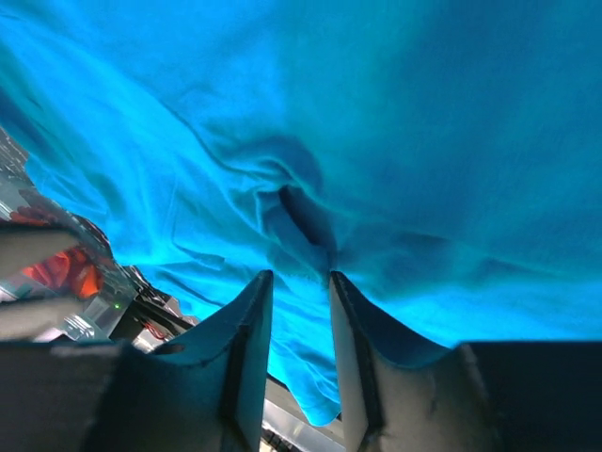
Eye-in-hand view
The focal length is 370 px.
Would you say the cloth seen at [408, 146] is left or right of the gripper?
right
